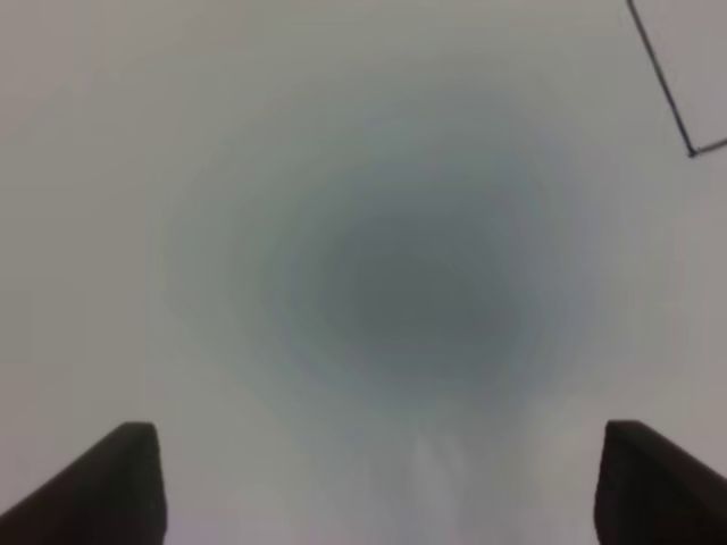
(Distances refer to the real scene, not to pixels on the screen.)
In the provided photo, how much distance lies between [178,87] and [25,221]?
0.12 metres

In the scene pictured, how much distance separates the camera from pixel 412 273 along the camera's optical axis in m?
0.36

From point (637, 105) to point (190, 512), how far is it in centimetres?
31.0

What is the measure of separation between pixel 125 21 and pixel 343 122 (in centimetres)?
14.0

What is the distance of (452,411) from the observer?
13.75 inches

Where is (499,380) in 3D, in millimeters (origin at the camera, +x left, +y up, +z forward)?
(-68, -56, 346)

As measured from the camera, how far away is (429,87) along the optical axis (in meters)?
0.36

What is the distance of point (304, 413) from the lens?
1.194 feet

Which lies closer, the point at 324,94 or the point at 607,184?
the point at 607,184

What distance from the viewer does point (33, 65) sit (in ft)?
1.32

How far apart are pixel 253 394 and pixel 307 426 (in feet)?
0.11

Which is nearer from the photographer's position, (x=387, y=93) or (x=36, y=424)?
(x=387, y=93)

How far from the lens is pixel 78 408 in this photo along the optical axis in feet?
1.27

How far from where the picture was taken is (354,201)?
36.2cm

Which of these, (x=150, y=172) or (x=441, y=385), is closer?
(x=441, y=385)

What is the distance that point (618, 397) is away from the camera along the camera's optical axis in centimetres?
33.5

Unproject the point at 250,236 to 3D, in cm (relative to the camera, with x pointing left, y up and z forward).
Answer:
(6.0, 1.7, 37.3)

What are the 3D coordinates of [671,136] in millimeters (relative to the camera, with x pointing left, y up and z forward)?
(-148, 63, 333)

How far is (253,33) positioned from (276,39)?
0.01 metres

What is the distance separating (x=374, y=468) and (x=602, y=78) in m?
0.23

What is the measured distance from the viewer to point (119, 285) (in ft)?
1.27
